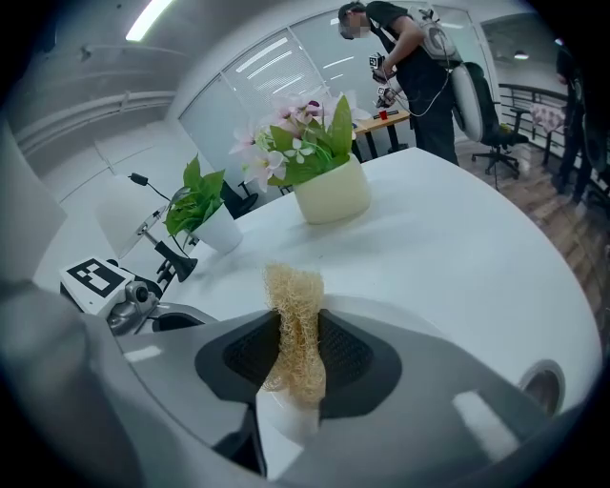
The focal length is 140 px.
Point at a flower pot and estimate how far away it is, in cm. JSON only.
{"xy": [339, 193], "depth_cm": 19.6}
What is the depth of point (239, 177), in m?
2.21
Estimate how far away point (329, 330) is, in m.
0.09
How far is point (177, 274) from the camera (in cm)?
37.0
